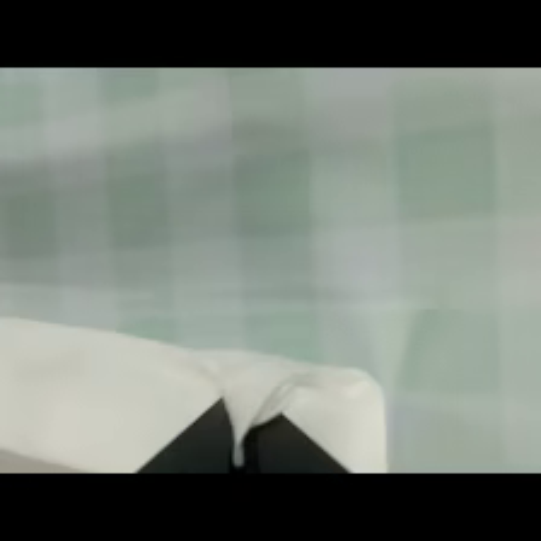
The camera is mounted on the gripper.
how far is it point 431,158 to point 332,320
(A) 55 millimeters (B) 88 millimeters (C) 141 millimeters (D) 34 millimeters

B

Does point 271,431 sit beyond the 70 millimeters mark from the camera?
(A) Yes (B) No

A

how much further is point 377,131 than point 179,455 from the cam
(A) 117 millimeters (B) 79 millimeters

A

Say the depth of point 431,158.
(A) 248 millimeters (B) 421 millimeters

A

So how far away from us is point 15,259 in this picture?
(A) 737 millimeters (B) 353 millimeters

B

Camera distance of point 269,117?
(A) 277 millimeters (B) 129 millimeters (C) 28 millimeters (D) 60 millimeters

A

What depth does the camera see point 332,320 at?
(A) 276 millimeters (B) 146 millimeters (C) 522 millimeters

A

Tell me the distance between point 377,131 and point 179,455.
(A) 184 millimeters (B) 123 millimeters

A

